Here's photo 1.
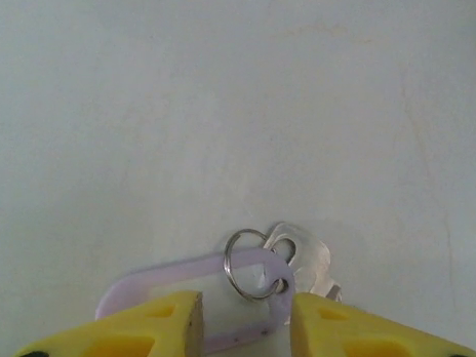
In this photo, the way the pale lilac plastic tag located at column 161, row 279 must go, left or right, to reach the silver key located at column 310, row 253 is right.
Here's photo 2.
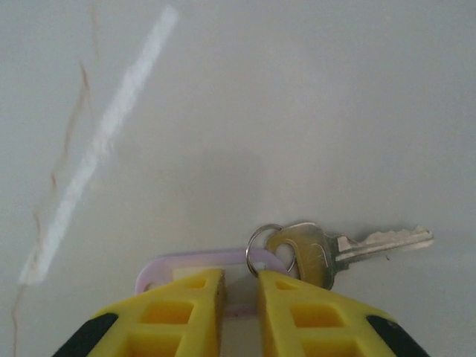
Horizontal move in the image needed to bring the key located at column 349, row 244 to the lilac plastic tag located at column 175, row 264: left.
